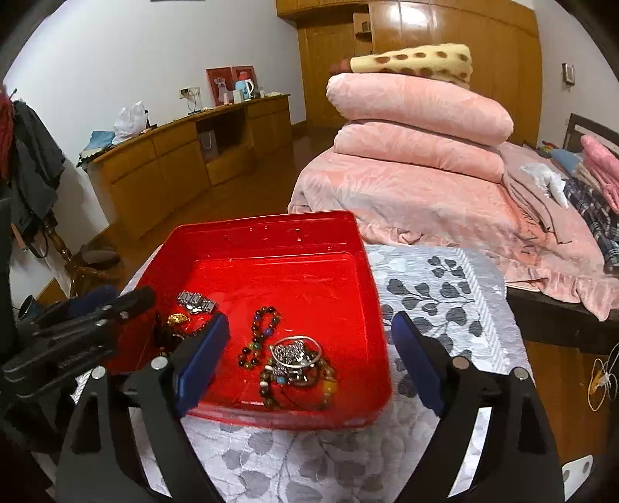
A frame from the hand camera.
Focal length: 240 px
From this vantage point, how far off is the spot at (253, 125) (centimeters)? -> 195.3
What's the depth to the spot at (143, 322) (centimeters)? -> 21.1
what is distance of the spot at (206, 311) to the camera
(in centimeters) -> 25.7
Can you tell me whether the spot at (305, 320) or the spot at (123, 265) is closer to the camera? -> spot at (305, 320)
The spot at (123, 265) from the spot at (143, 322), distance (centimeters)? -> 138.1
